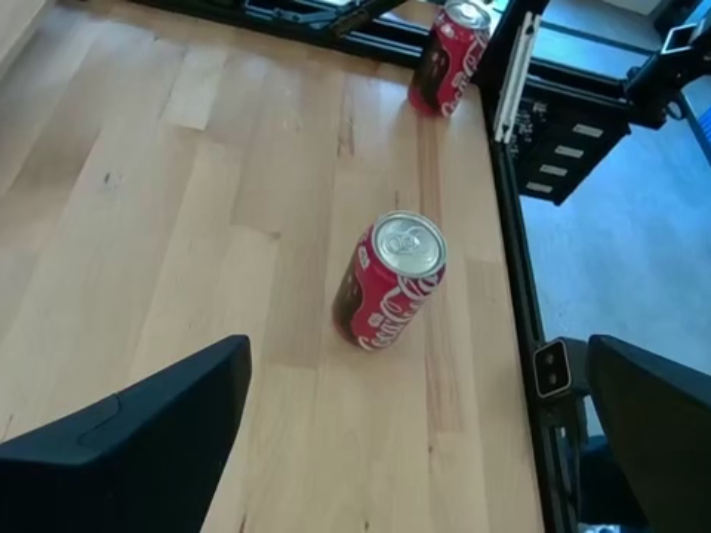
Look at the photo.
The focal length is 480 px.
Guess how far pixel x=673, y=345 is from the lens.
Roughly 157.5 centimetres
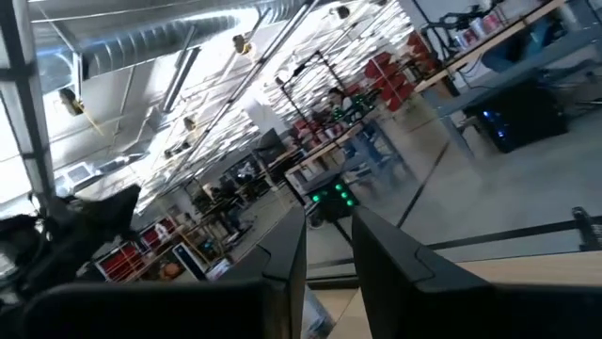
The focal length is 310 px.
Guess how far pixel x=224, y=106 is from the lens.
Roughly 466.7 centimetres
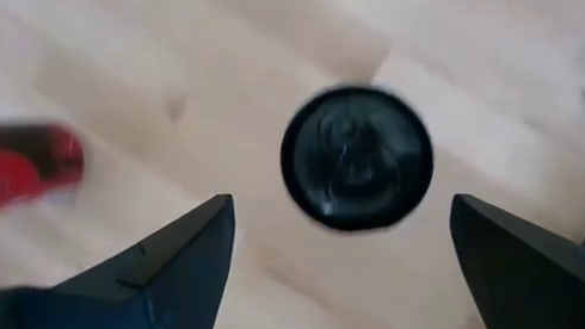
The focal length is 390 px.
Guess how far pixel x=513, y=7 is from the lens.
Roughly 25.2 centimetres
